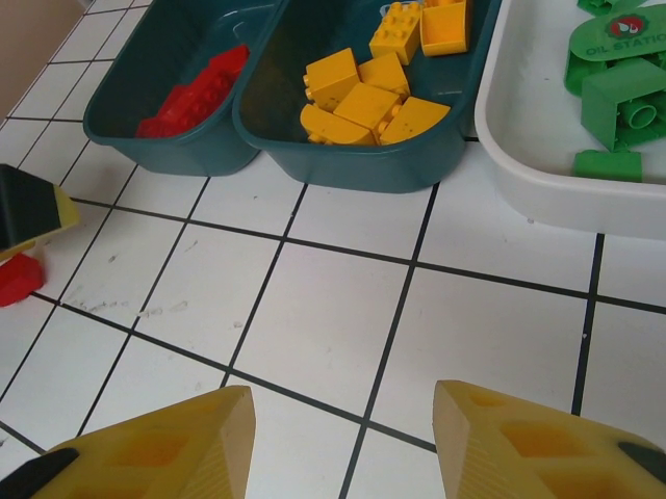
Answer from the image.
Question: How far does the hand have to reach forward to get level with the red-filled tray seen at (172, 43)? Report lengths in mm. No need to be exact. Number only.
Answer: 406

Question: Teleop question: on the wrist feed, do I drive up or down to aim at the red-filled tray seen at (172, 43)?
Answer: up

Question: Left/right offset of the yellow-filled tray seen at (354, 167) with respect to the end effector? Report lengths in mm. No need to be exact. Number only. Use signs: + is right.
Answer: +10

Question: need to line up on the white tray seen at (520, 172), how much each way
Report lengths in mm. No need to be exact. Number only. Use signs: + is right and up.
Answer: +86, +21

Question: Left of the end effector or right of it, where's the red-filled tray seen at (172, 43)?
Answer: left

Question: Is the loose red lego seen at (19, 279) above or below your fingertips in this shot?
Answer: above

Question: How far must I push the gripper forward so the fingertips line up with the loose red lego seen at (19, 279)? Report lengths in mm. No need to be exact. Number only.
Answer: 249

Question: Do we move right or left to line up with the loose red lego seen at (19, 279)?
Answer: left

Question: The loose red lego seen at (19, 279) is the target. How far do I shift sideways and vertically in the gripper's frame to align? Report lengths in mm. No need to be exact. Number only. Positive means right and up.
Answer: -286, -112

